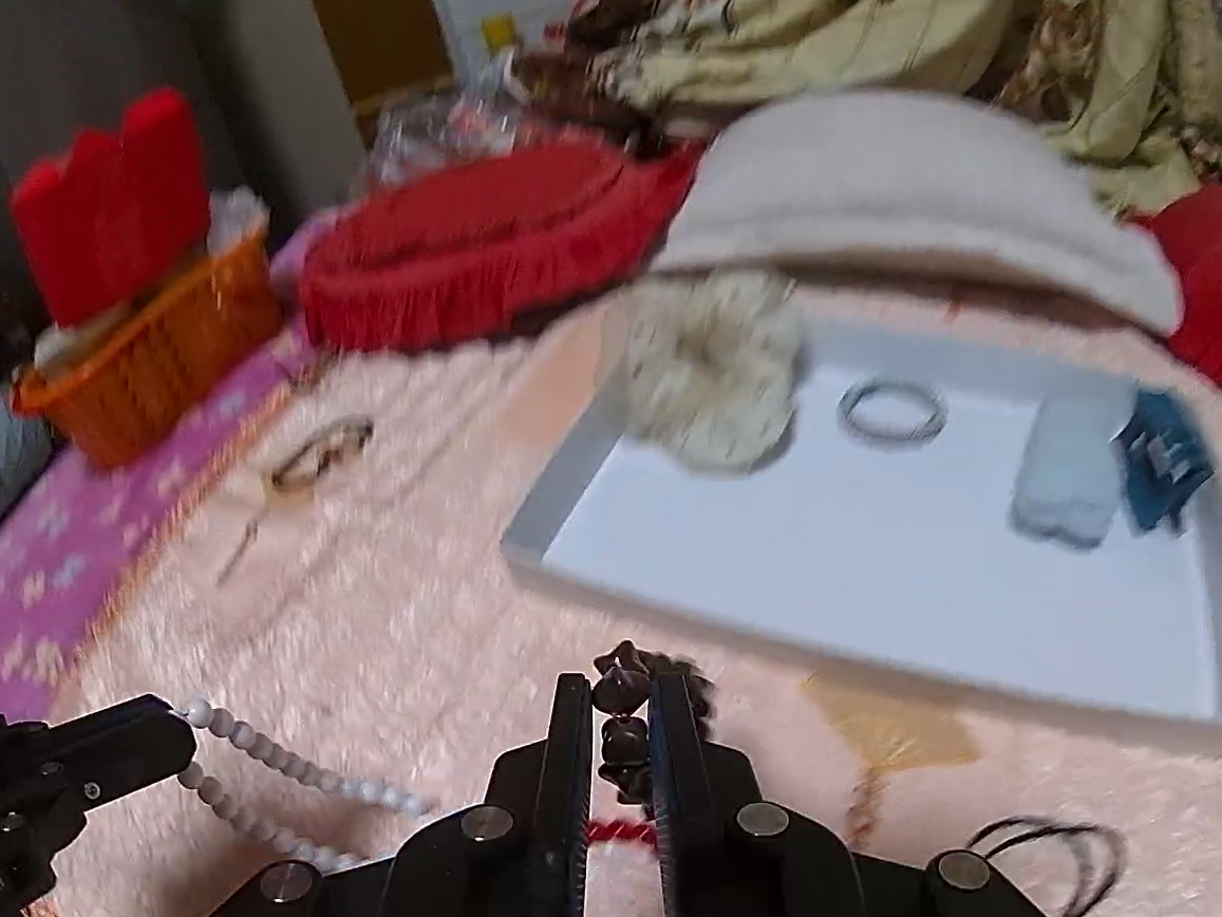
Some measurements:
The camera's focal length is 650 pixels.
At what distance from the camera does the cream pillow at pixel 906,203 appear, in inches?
Maybe 14.4 in.
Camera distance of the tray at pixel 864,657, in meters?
Maybe 0.213 m.
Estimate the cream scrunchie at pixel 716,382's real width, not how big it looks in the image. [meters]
Maybe 0.096 m.
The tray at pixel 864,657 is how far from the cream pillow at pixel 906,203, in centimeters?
It comes to 32.5 cm.
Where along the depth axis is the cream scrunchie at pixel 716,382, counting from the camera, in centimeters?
Roughly 32.9 cm.
